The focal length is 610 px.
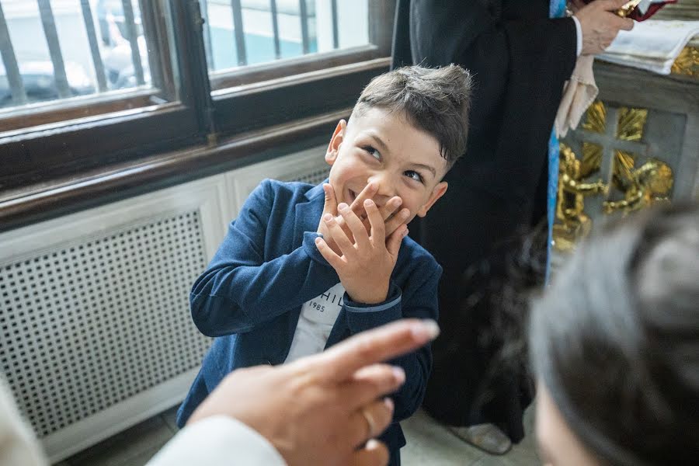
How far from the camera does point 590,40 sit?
1381 mm

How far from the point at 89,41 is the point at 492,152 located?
1051 millimetres

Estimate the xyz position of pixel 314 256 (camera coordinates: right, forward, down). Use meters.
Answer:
(-0.05, 0.88, 0.03)

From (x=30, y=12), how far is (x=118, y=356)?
881 millimetres

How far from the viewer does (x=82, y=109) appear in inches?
60.4

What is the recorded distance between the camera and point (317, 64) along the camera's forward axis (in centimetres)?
197

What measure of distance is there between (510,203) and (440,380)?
595 millimetres

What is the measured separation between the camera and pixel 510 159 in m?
1.36

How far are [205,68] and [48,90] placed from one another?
1.28ft

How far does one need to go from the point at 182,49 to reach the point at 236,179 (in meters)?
0.37

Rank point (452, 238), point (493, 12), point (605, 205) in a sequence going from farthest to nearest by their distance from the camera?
point (605, 205)
point (452, 238)
point (493, 12)

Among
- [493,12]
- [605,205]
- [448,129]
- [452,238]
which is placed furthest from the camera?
[605,205]

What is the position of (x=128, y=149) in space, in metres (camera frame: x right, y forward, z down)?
(-0.56, 1.55, -0.21)

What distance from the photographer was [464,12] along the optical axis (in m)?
1.28

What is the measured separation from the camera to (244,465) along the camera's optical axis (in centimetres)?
42

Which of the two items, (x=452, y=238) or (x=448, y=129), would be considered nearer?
(x=448, y=129)

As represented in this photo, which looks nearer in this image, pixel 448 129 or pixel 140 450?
pixel 448 129

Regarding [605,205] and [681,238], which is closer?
[681,238]

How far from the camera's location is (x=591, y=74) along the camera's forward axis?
143 cm

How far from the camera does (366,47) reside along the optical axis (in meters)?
2.12

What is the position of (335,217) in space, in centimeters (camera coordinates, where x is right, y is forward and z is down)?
(-2, 85, -2)

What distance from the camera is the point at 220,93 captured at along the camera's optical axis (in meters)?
1.70

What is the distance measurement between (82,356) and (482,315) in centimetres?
106
